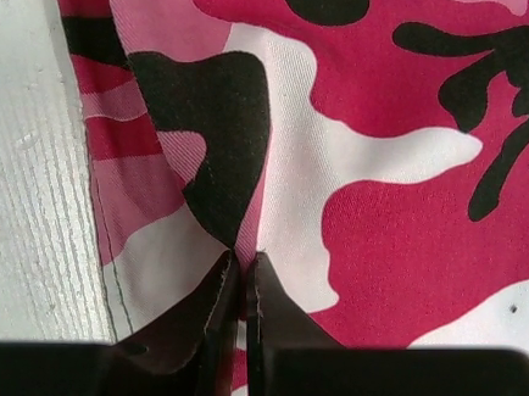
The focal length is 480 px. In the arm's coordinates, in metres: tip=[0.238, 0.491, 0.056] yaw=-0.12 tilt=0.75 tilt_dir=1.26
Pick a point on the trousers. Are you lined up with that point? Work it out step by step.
Trousers: pixel (423, 216)
Going straight down, the gripper lands at: (235, 243)
Error right in the image ≈ 0.069 m
Error up in the image ≈ 0.010 m
Image right, in the arm's axes = (cos(yaw), sin(yaw)) = (cos(-0.12), sin(-0.12)) = (0.993, -0.120)
Image up, in the arm's axes = (-sin(yaw), cos(yaw)) = (0.120, 0.993)
Move = error right · image right + error up · image up = 0.069 · (0.993, -0.120) + 0.010 · (0.120, 0.993) = (0.070, 0.002) m
Target = tip + move = (0.238, 0.491) + (0.070, 0.002) = (0.308, 0.493) m
Distance to move = √(0.070² + 0.002²) = 0.070 m
Lined up (within 0.02 m)? 0.070 ≥ 0.02, so no
